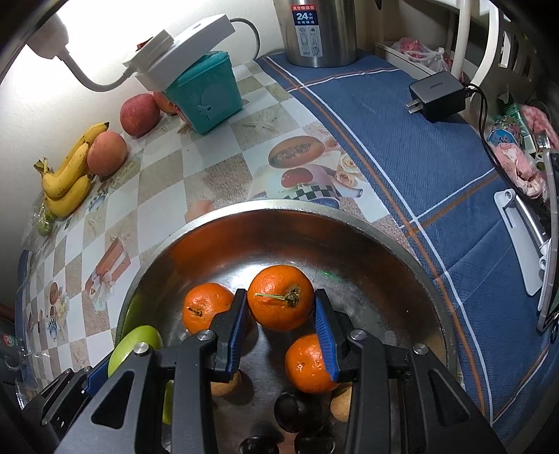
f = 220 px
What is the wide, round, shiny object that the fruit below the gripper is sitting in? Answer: It is a large metal bowl.
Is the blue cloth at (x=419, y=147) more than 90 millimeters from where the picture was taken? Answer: yes
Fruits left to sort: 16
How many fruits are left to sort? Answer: 16 fruits
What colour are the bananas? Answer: Yellow
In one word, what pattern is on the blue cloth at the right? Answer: Stripes
